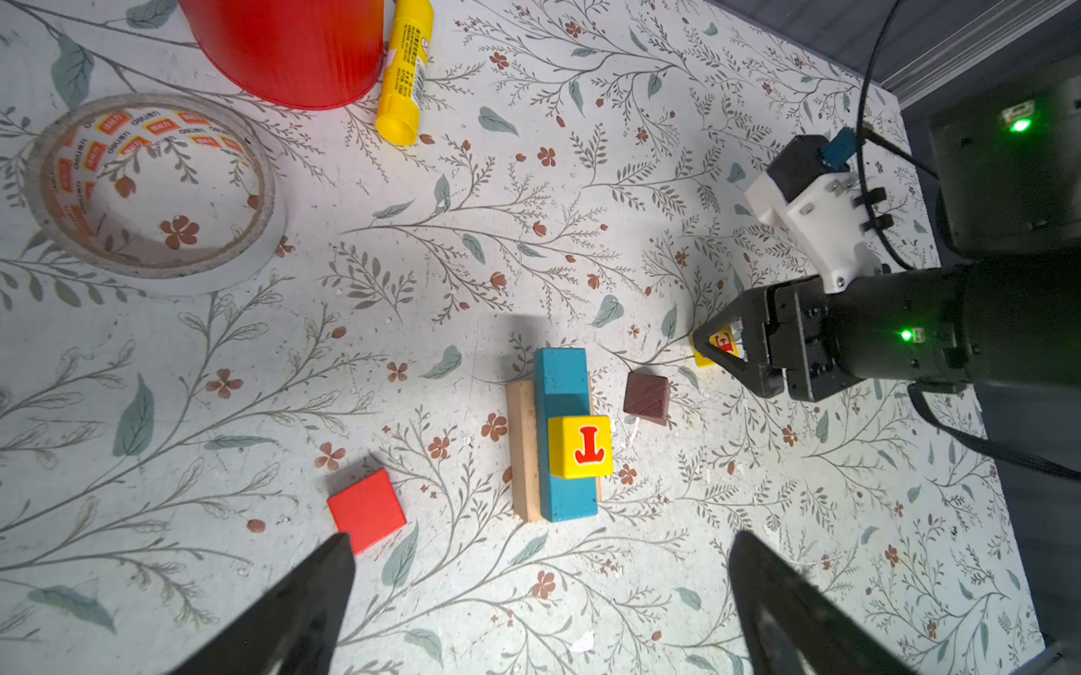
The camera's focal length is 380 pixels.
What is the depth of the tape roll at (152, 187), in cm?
18.1
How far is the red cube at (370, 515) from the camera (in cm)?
19.0
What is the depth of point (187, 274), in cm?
17.8
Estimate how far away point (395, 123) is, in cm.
23.9
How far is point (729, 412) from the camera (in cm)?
32.6
